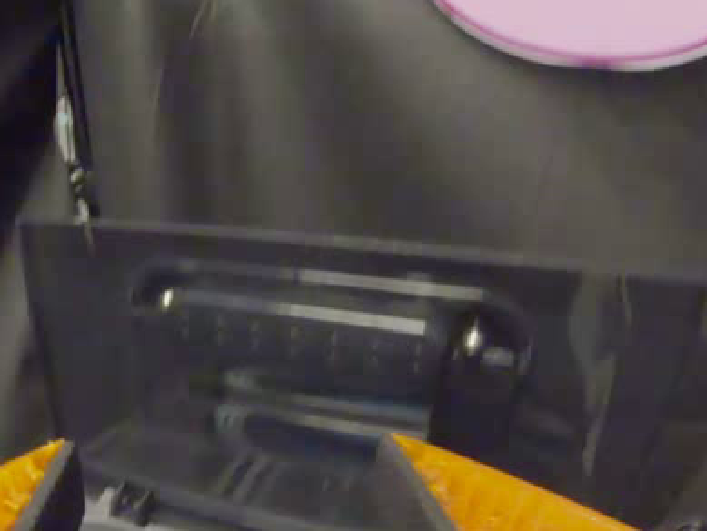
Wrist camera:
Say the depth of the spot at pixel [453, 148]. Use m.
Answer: 0.407
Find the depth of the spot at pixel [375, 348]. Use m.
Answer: 0.231
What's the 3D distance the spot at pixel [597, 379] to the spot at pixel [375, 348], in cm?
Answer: 9.6
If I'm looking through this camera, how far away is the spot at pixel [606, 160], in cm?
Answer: 38.0
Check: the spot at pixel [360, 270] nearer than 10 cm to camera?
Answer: no
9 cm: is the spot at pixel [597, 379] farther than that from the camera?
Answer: yes
